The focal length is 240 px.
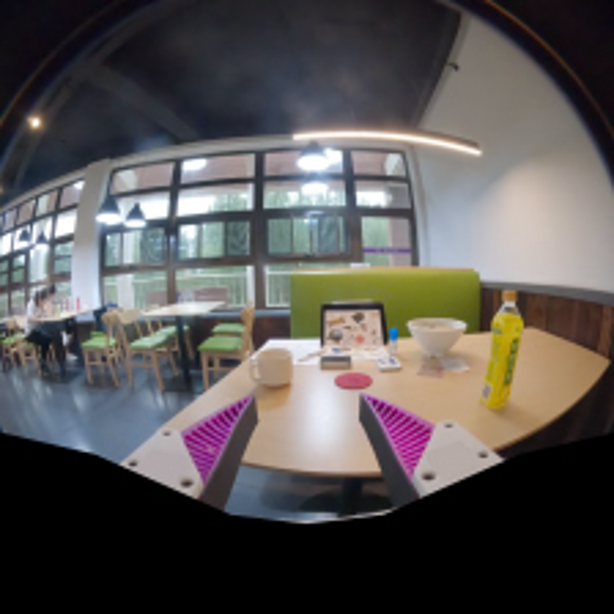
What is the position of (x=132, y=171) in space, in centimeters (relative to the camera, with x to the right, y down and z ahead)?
(-311.6, -238.4, 280.2)

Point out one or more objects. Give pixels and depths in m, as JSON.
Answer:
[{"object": "round wooden table", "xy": [316, 418], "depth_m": 0.397}, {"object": "yellow bottle", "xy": [505, 352], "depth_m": 0.302}, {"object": "white bowl", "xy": [437, 338], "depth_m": 0.609}, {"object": "white cup", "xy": [272, 365], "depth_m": 0.511}]

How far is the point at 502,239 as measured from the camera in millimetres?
1267

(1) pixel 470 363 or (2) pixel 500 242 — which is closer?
(1) pixel 470 363

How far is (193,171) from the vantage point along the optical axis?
302.5 cm

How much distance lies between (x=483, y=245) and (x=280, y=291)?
2.647 m

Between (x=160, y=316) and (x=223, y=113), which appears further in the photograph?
(x=223, y=113)

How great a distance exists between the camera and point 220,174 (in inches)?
121.41

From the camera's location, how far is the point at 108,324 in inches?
71.48

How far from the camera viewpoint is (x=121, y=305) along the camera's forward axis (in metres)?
3.054

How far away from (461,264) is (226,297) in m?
3.047

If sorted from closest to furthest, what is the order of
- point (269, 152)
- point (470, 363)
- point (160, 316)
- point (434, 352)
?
point (470, 363)
point (434, 352)
point (160, 316)
point (269, 152)

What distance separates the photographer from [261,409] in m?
0.428

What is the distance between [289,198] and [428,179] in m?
1.982

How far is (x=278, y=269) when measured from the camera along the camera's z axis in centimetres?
336.3

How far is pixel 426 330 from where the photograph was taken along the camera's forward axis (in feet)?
2.031

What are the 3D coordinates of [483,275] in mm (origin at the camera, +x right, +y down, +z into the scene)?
(1483, -255, 1610)

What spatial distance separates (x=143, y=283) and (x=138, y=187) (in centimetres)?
170.6
